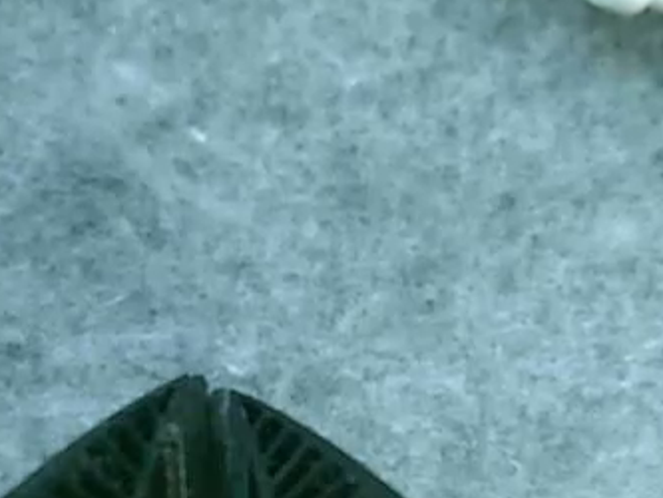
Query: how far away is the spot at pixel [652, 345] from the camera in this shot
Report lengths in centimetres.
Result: Around 12.8 centimetres.
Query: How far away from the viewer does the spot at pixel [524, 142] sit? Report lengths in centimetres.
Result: 12.0 centimetres or so.
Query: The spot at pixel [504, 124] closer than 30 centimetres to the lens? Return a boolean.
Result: True
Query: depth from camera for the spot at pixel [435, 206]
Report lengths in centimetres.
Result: Approximately 12.1 centimetres.
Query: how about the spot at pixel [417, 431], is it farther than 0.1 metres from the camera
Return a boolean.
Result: True
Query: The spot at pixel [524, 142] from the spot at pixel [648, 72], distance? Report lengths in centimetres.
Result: My estimate is 1.8 centimetres.
